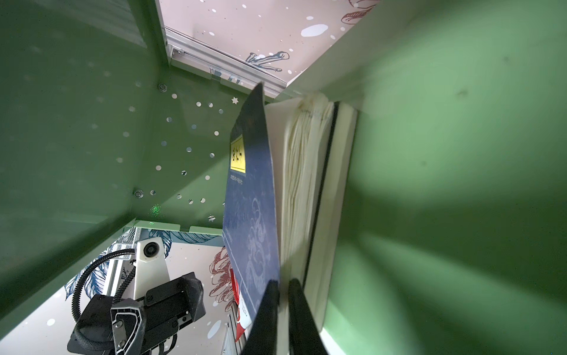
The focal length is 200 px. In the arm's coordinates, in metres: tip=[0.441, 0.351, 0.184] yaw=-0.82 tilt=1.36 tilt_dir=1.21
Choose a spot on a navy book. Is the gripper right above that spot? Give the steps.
Navy book: pixel (249, 221)
Going straight down, the gripper lands at: (346, 292)
Error right in the image ≈ -0.038 m
Error up in the image ≈ 0.045 m
Image right, in the arm's axes = (cos(yaw), sin(yaw)) = (cos(-0.82), sin(-0.82)) = (0.682, -0.731)
Image up, in the arm's axes = (-sin(yaw), cos(yaw)) = (0.731, 0.682)
Move = error right × image right + error up × image up = -0.038 × (0.682, -0.731) + 0.045 × (0.731, 0.682) = (0.007, 0.058) m
Goal = tip + move = (0.441, 0.351) + (0.007, 0.058) = (0.448, 0.409) m
Distance to move = √(0.007² + 0.058²) = 0.058 m
Lined up (within 0.02 m)? 0.058 ≥ 0.02, so no
